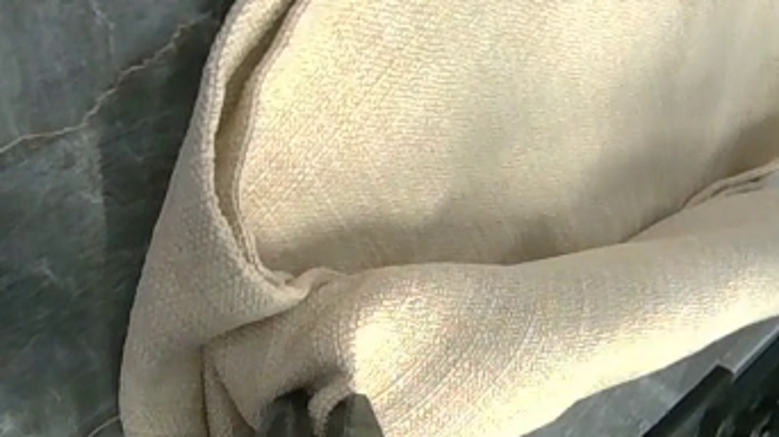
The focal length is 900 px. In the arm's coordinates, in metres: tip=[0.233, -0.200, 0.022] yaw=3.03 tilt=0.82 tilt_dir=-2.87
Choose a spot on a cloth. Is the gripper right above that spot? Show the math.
Cloth: at (504, 103)
Spot straight below the gripper: (247, 362)
Gap right in the picture ≈ 0.069 m
Gap up in the picture ≈ 0.030 m
Picture right, in the arm's axes = (cos(yaw), sin(yaw)) = (cos(3.03), sin(3.03)) = (-0.994, 0.111)
Picture up, in the arm's axes = (-sin(yaw), cos(yaw)) = (-0.111, -0.994)
Move = gap right · picture right + gap up · picture up = 0.069 · (-0.994, 0.111) + 0.030 · (-0.111, -0.994) = (-0.072, -0.022) m
Target = tip + move = (0.233, -0.200) + (-0.072, -0.022) = (0.161, -0.222) m
Distance to move = √((-0.072)² + (-0.022)²) = 0.075 m
Lined up (within 0.02 m)? 0.075 ≥ 0.02, so no
